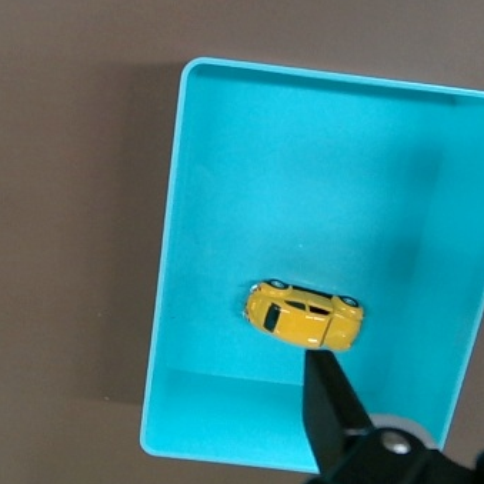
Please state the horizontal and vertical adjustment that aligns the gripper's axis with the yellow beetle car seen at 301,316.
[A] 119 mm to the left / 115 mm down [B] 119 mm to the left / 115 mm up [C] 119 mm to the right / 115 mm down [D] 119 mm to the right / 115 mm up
[C]
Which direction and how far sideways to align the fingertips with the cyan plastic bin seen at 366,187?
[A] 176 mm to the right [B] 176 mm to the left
[A]
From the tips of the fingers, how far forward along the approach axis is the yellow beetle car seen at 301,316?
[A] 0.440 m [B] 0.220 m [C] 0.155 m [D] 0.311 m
[D]
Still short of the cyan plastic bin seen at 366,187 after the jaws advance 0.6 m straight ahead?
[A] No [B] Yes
[A]
